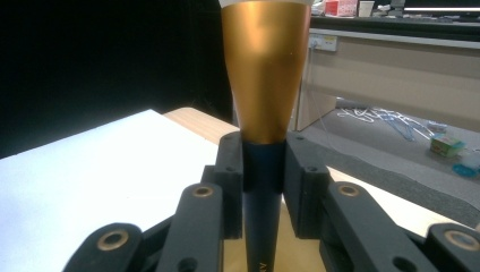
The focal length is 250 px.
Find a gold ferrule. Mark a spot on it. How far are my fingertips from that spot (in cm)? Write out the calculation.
Where the fingertips would meet: pixel (258, 150), depth ≈ 11.2 cm
Gold ferrule: pixel (265, 25), depth ≈ 6.9 cm
Ahead = object depth - fingertip depth = 6.9 - 11.2 = -4.3 cm
Right of the fingertips ≈ -0.1 cm
Down from the fingertips ≈ -3.8 cm
Straight-line distance = √(ahead² + right² + down²) = √((-4.3)² + (-0.1)² + (-3.8)²) = 5.7 cm
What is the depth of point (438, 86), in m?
1.163
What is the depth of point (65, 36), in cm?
84.9
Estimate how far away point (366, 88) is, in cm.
139.7
